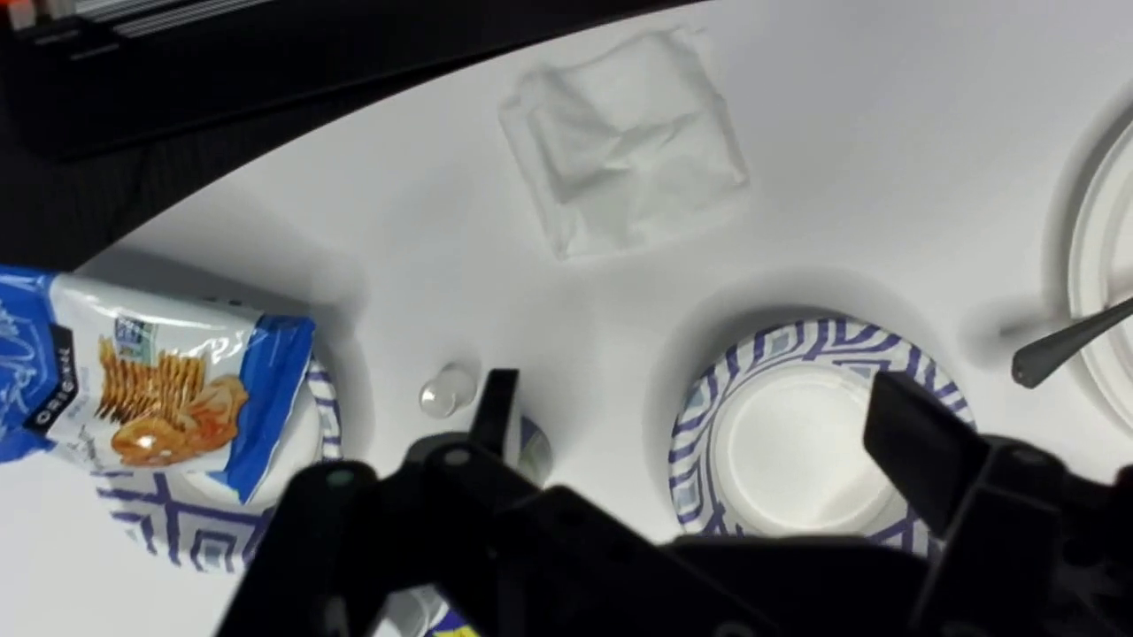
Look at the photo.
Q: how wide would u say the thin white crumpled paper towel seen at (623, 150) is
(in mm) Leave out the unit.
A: 116
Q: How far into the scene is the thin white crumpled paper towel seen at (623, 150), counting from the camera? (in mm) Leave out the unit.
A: 355
